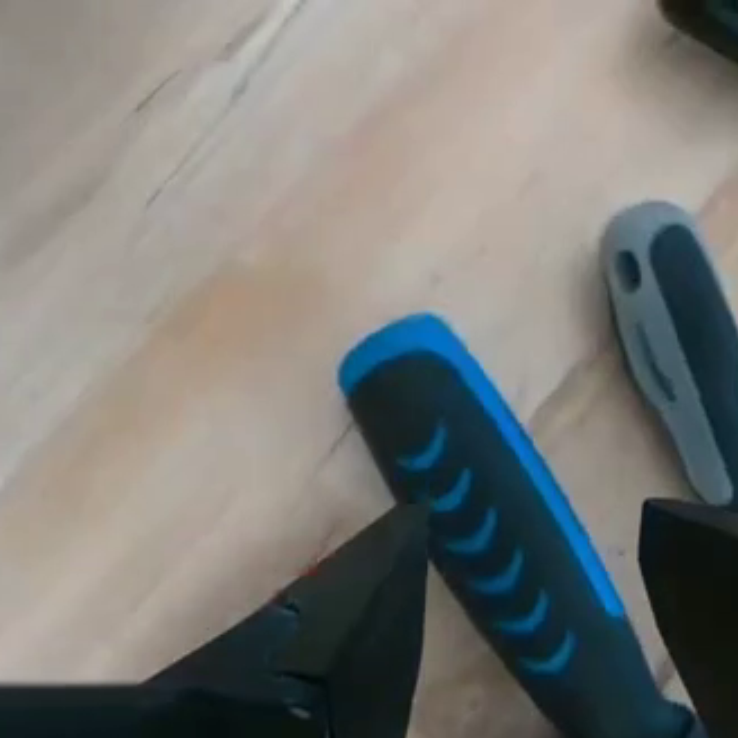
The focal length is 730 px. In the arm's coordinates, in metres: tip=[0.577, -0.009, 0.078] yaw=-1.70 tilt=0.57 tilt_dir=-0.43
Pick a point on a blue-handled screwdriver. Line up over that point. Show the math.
Blue-handled screwdriver: at (496, 541)
Going straight down, the gripper lands at: (478, 543)
Error right in the image: about 0.004 m
Error up in the image: about 0.001 m
Image right, in the arm's axes = (cos(yaw), sin(yaw)) = (cos(-1.70), sin(-1.70)) = (-0.129, -0.992)
Image up, in the arm's axes = (-sin(yaw), cos(yaw)) = (0.992, -0.129)
Move = error right * image right + error up * image up = 0.004 * (-0.129, -0.992) + 0.001 * (0.992, -0.129) = (0.000, -0.004) m
Target = tip + move = (0.577, -0.009) + (0.000, -0.004) = (0.577, -0.013) m
Distance to move = sqrt(0.000^2 + (-0.004)^2) = 0.004 m
Lined up before the move (within 0.02 m)? 0.004 < 0.02, so yes
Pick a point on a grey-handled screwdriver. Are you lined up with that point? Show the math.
Grey-handled screwdriver: at (687, 372)
Going straight down, the gripper lands at: (478, 543)
Error right in the image: about 0.055 m
Error up in the image: about 0.040 m
Image right, in the arm's axes = (cos(yaw), sin(yaw)) = (cos(-1.70), sin(-1.70)) = (-0.129, -0.992)
Image up, in the arm's axes = (-sin(yaw), cos(yaw)) = (0.992, -0.129)
Move = error right * image right + error up * image up = 0.055 * (-0.129, -0.992) + 0.040 * (0.992, -0.129) = (0.033, -0.060) m
Target = tip + move = (0.577, -0.009) + (0.033, -0.060) = (0.610, -0.069) m
Distance to move = sqrt(0.033^2 + (-0.060)^2) = 0.068 m
Lined up (within 0.02 m)? 0.068 >= 0.02, so no
